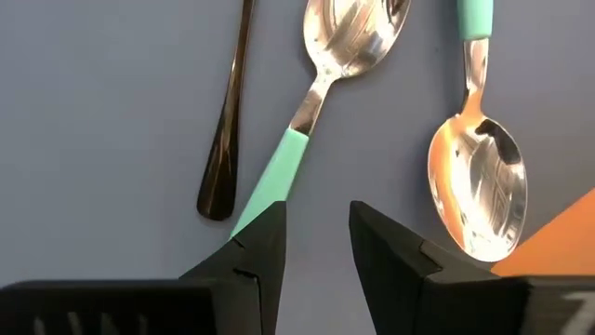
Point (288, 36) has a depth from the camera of 13.4 centimeters.
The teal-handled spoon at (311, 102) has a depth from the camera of 13.1 centimeters.
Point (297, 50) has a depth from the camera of 13.4 centimeters.
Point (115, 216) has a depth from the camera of 14.4 centimeters.
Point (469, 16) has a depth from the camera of 11.7 centimeters.
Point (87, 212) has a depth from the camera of 14.4 centimeters.
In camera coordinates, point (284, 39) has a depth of 13.4 centimeters.
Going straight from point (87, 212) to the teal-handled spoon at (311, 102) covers 11.9 centimeters.
